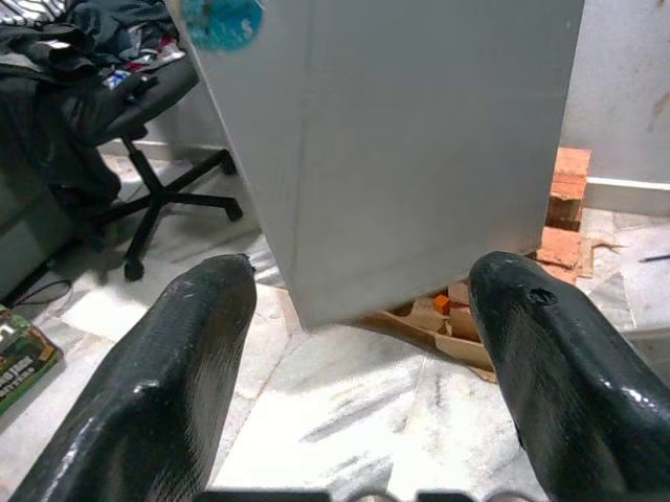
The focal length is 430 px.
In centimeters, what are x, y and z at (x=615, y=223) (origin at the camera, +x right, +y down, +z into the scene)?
(69.7, -6.6, 106.0)

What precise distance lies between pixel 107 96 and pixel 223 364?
1113mm

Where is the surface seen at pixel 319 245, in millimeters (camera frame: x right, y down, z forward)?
(-28, -6, 636)

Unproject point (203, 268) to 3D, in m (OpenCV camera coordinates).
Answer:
(-0.027, 0.004, 0.086)

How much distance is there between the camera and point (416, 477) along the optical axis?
0.750 metres

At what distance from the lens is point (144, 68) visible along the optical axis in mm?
1107

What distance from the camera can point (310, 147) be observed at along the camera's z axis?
1.685 ft

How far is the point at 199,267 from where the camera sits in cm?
8.7

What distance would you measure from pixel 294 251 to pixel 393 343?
423 millimetres

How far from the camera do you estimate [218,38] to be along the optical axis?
393 millimetres

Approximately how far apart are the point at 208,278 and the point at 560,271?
2.690 ft

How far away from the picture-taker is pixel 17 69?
896 millimetres

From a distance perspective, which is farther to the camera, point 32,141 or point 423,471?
point 32,141

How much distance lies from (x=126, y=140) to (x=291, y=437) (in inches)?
39.27

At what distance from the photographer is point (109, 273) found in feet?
4.382

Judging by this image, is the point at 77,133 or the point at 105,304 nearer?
the point at 77,133

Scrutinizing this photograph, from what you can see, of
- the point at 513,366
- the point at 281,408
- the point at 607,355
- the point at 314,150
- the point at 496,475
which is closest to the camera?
the point at 607,355

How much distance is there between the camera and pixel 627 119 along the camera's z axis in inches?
36.86

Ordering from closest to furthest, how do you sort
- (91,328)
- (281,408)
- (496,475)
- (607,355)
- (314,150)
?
(607,355)
(314,150)
(496,475)
(281,408)
(91,328)

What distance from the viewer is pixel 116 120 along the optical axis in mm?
1007

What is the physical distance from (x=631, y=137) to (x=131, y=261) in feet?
4.440

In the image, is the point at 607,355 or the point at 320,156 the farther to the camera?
the point at 320,156

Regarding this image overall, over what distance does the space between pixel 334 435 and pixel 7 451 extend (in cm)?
75.3
